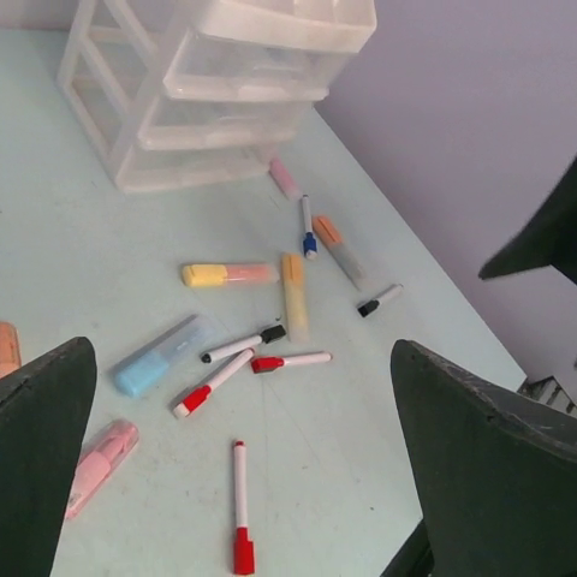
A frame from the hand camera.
Q: If the blue highlighter at (148,363) and the orange highlighter at (0,333) were both pushed leftward across the camera's view, which of the orange highlighter at (0,333) or the blue highlighter at (148,363) would be in the lead?
A: the orange highlighter
Q: Would cropping away the left half of this picture keep the orange highlighter at (0,333) in view?
A: no
